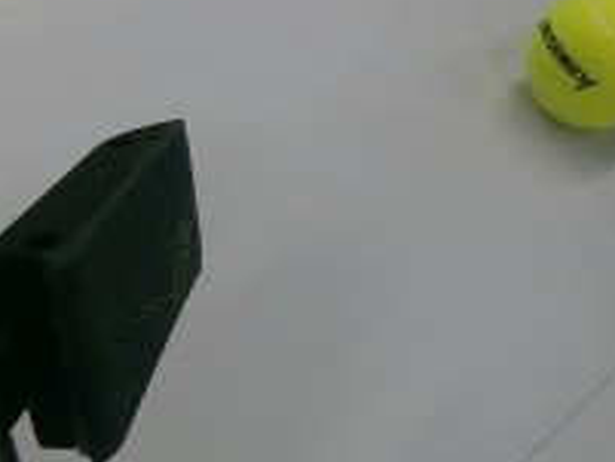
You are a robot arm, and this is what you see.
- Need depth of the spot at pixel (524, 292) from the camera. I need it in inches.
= 10.2
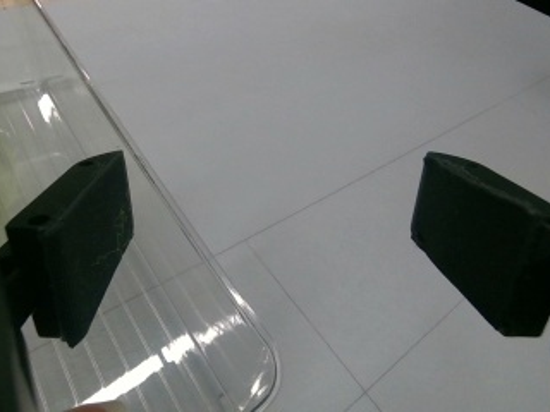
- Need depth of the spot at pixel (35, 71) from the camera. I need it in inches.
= 10.2
